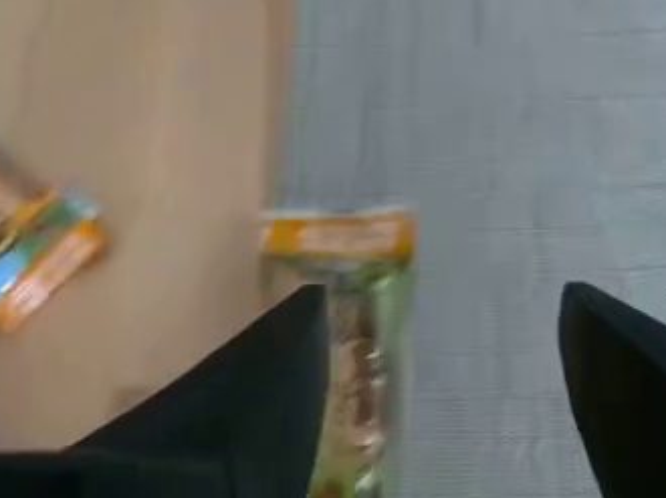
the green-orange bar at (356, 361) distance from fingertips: 2 inches.
